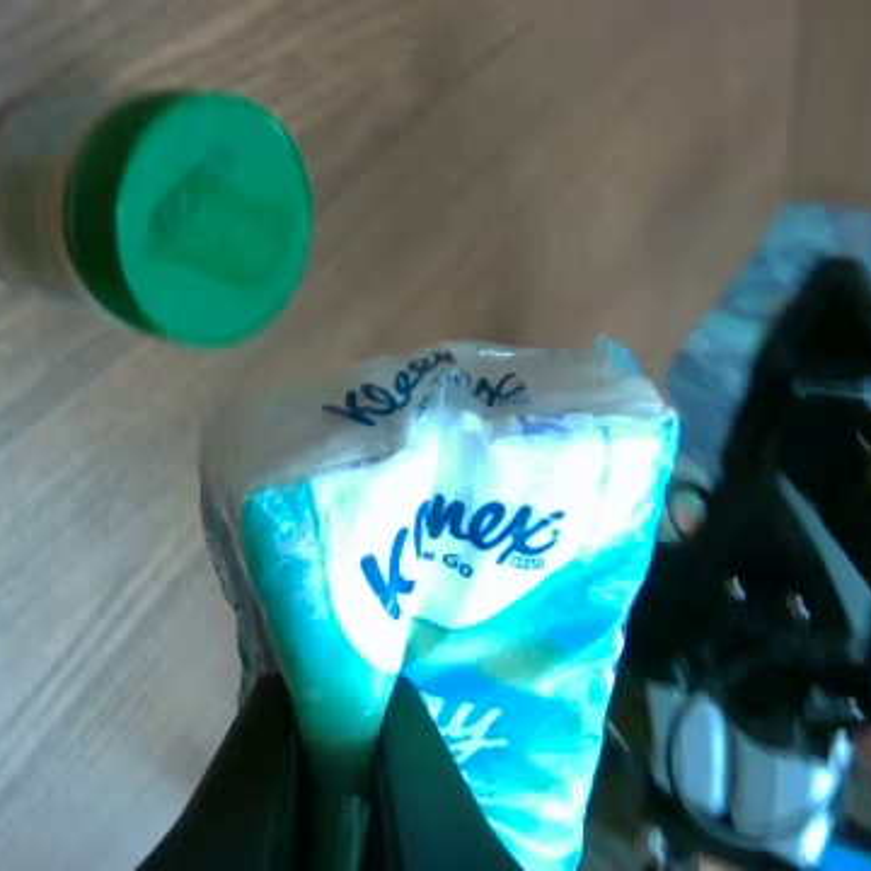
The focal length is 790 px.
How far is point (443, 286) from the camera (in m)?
0.43
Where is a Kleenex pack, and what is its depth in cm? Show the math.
Pixel: (436, 485)
Opposite edges: (358, 786), (463, 344)
Size in the image = √((463 − 358)² + (786 − 344)²) = 454 px
Physical size ≈ 5.2 cm
Depth = focal length × physical size ÷ size in the image = 790 × 5.2 ÷ 454 = 9.0 cm
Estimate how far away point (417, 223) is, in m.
0.40
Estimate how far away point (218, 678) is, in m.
0.38
